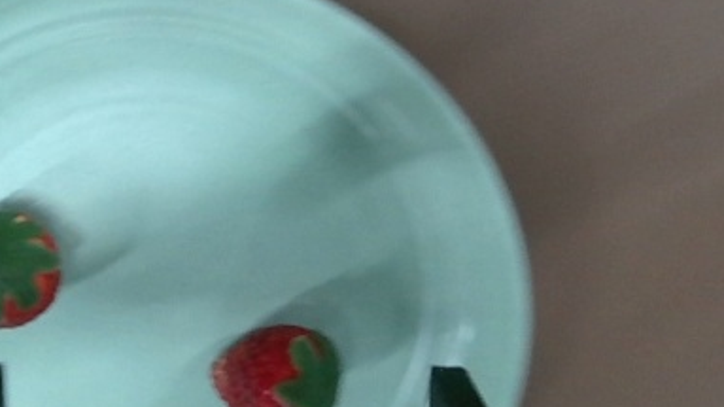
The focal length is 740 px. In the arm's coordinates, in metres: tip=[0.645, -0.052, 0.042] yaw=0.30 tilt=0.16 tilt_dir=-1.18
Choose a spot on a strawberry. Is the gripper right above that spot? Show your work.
Strawberry: pixel (278, 373)
Spot straight below the gripper: (225, 294)
Gap right in the image ≈ 0.014 m
Gap up in the image ≈ -0.015 m
Image right, in the arm's axes = (cos(yaw), sin(yaw)) = (cos(0.30), sin(0.30)) = (0.955, 0.296)
Image up, in the arm's axes = (-sin(yaw), cos(yaw)) = (-0.296, 0.955)
Move = gap right × image right + gap up × image up = 0.014 × (0.955, 0.296) + (-0.015) × (-0.296, 0.955) = (0.018, -0.010) m
Goal = tip + move = (0.645, -0.052) + (0.018, -0.010) = (0.663, -0.062) m
Length of the move = √(0.018² + (-0.010)²) = 0.021 m
Lined up (within 0.02 m)? 0.021 ≥ 0.02, so no
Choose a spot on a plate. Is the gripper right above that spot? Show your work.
Plate: pixel (241, 163)
Spot straight below the gripper: (225, 294)
Gap right in the image ≈ 0.005 m
Gap up in the image ≈ 0.037 m
Image right, in the arm's axes = (cos(yaw), sin(yaw)) = (cos(0.30), sin(0.30)) = (0.955, 0.296)
Image up, in the arm's axes = (-sin(yaw), cos(yaw)) = (-0.296, 0.955)
Move = gap right × image right + gap up × image up = 0.005 × (0.955, 0.296) + 0.037 × (-0.296, 0.955) = (-0.006, 0.037) m
Goal = tip + move = (0.645, -0.052) + (-0.006, 0.037) = (0.639, -0.015) m
Length of the move = √((-0.006)² + 0.037²) = 0.037 m
Lined up (within 0.02 m)? 0.037 ≥ 0.02, so no
